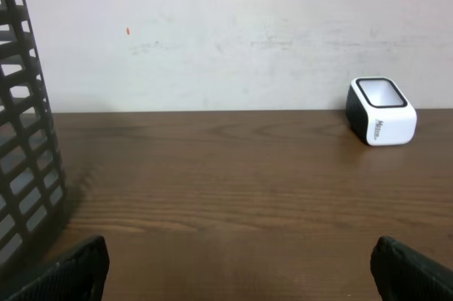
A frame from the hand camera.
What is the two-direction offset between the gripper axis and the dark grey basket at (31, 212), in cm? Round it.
Move 21 cm to the left and 11 cm down.

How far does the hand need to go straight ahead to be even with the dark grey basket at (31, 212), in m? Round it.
0.16 m.

